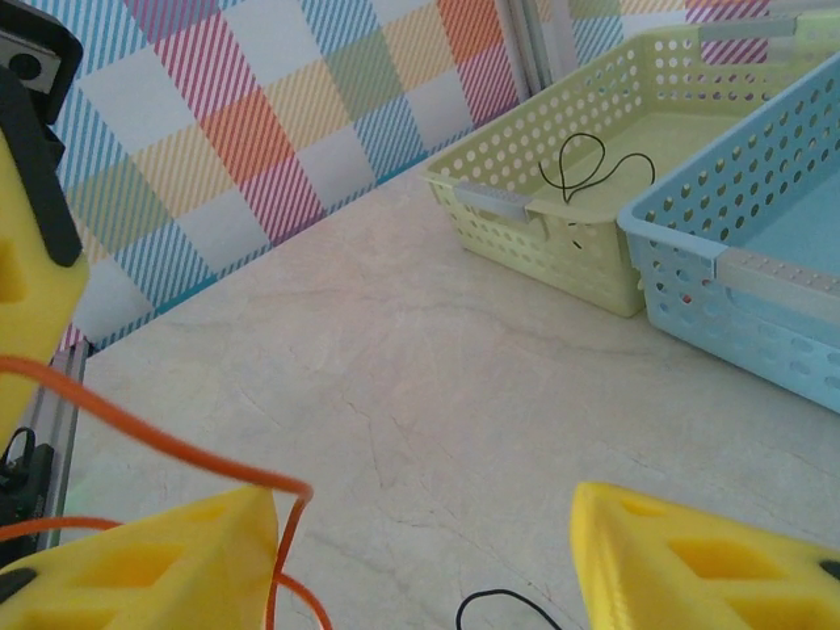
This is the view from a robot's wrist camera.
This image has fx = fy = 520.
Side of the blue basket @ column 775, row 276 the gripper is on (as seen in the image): left
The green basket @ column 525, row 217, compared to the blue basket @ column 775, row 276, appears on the left side in the image.
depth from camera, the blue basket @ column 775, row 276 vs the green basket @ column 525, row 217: closer
